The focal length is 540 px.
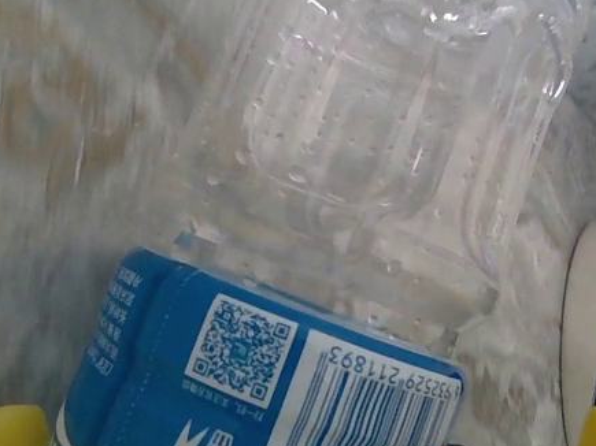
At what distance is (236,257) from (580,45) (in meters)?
0.36

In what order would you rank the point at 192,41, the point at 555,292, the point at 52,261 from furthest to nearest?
1. the point at 555,292
2. the point at 192,41
3. the point at 52,261

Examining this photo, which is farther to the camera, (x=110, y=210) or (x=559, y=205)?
(x=559, y=205)

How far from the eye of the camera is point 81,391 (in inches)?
3.03

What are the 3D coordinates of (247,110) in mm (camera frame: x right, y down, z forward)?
(-14, -31, 150)

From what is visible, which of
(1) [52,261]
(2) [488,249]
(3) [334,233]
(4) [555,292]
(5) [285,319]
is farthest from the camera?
(4) [555,292]

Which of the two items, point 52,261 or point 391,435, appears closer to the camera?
point 391,435

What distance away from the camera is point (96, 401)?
0.07 m

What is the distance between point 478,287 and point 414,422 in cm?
19.9

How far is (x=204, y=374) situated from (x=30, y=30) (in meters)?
0.08

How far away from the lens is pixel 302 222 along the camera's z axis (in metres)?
0.16

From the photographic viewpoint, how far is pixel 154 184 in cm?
12.6

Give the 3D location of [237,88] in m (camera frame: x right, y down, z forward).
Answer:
(-0.016, -0.037, 0.148)

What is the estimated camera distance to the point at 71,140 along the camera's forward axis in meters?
0.11

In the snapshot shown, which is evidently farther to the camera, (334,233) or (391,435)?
(334,233)

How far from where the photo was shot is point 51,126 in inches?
4.29

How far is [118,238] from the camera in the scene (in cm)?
11.9

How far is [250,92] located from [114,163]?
0.05 m

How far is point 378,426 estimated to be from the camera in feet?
0.24

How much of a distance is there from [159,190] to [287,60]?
6.0 centimetres

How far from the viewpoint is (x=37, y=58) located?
108 millimetres

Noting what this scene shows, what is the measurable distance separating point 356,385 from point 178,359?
0.077 feet

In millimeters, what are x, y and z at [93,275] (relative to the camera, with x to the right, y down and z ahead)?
(-43, 11, 114)
